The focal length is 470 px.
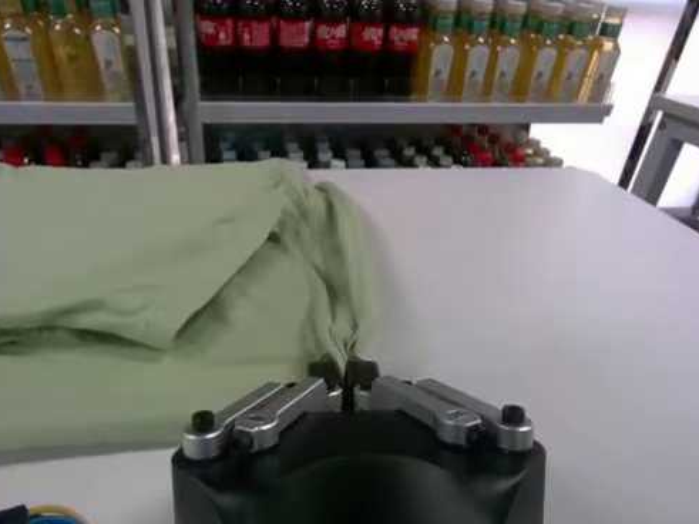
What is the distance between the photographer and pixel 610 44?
0.991m

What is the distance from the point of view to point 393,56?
0.927 meters

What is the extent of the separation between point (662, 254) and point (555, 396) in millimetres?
199

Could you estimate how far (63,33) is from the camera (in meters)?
0.799

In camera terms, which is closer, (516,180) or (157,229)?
(157,229)

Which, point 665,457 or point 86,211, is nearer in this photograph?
point 665,457

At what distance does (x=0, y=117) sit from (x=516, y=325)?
94.9cm

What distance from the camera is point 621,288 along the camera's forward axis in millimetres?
316

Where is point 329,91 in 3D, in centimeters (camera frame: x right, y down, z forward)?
(-4.1, -33.8, 94.0)

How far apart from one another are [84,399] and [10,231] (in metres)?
0.179

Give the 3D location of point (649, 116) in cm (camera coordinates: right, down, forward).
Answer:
(60.0, -29.2, 96.4)

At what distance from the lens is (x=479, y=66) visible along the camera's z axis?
0.961 meters

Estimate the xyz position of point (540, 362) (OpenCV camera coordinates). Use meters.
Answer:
(0.100, 0.053, 0.250)

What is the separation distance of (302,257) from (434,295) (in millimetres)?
89

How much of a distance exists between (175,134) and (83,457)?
0.721 meters

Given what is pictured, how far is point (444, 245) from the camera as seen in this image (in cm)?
34.6

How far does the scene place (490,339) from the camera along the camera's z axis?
26.2 cm

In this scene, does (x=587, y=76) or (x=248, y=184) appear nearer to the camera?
(x=248, y=184)

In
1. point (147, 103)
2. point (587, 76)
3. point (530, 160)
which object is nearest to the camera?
point (147, 103)

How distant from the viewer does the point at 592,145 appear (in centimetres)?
166.1

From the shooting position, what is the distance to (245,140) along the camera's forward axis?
1155 millimetres

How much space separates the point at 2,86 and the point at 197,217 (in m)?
0.744

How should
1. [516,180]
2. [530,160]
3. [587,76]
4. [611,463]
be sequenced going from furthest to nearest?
[530,160]
[587,76]
[516,180]
[611,463]
